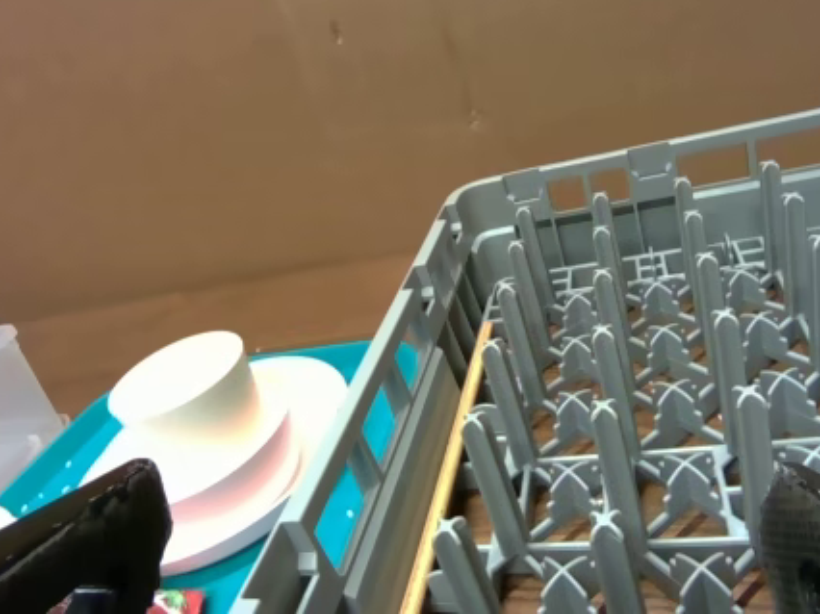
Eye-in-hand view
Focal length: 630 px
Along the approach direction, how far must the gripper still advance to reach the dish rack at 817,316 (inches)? 8
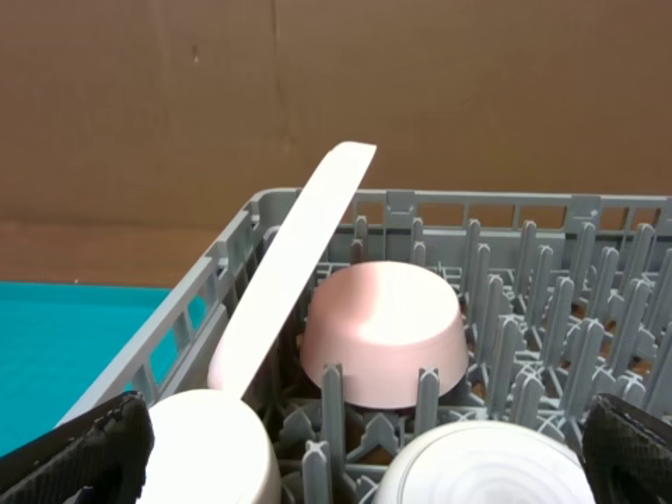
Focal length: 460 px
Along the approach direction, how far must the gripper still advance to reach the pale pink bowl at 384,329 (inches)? 6
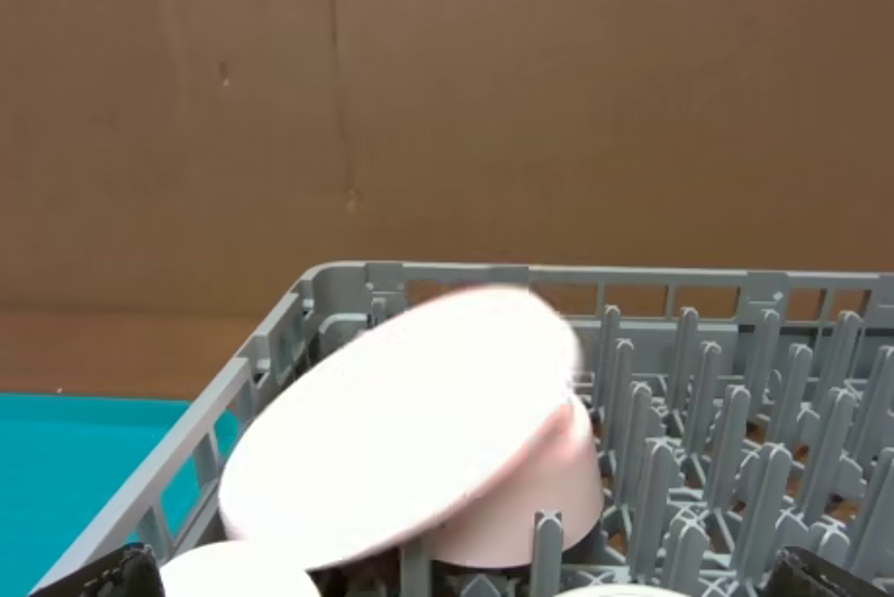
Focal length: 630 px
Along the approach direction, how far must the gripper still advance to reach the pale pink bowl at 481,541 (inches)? 5
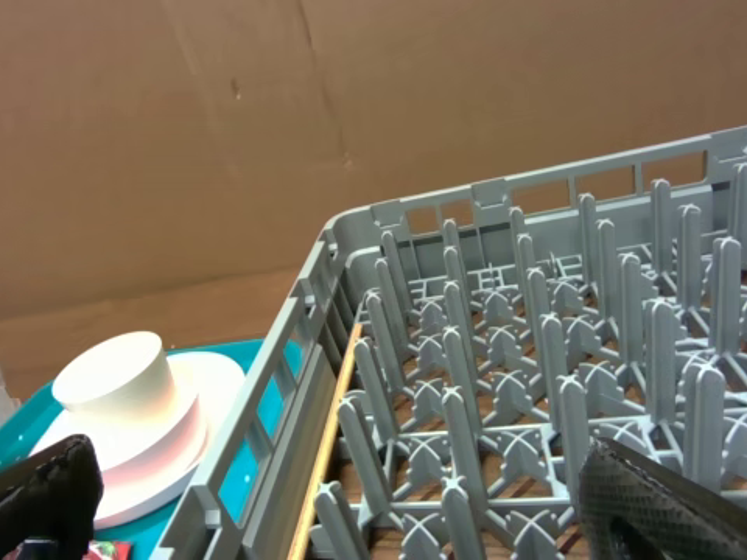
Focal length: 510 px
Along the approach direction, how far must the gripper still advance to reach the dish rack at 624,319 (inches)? 8
